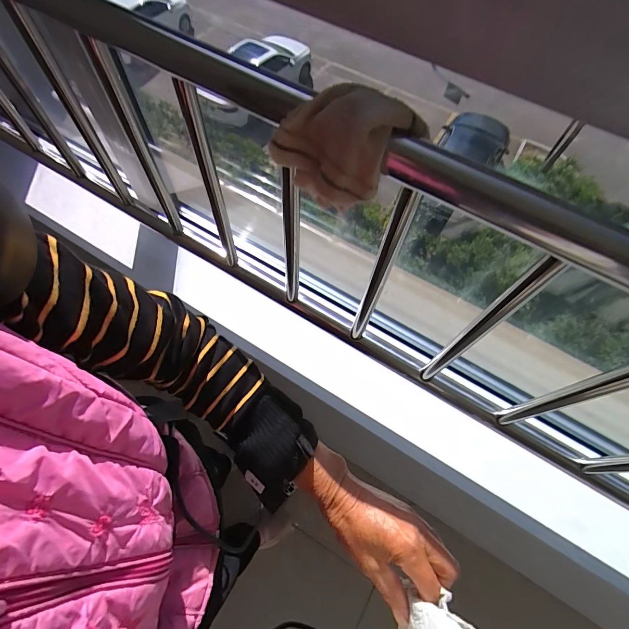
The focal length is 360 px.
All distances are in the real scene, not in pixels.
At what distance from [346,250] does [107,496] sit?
56.3cm

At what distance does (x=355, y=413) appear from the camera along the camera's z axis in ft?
2.151

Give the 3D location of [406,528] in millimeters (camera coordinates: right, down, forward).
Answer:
(80, 186, 310)

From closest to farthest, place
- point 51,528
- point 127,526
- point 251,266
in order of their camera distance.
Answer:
1. point 51,528
2. point 127,526
3. point 251,266

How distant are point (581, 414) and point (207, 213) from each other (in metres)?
0.868

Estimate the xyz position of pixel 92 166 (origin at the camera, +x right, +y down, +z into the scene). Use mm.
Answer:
(-522, -348, 841)

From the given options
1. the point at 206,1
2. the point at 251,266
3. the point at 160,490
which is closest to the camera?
the point at 160,490

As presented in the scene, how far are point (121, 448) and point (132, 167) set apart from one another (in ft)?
2.321

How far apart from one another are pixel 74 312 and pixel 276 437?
185 millimetres

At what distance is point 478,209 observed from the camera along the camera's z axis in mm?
284

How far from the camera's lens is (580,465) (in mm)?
519

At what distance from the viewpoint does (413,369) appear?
578mm

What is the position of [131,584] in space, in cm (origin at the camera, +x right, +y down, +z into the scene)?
(-11.1, 16.4, 21.7)

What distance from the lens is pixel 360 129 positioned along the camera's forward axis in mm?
266

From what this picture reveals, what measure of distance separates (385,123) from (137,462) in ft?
0.983

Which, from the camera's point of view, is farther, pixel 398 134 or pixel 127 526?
pixel 398 134

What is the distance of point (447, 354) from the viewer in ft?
1.598

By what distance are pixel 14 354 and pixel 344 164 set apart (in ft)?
0.799

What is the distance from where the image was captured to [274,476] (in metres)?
0.348

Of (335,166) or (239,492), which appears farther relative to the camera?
(239,492)

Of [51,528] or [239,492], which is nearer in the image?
[51,528]

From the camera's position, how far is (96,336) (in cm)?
24.8

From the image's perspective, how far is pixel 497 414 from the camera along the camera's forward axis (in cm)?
54.6
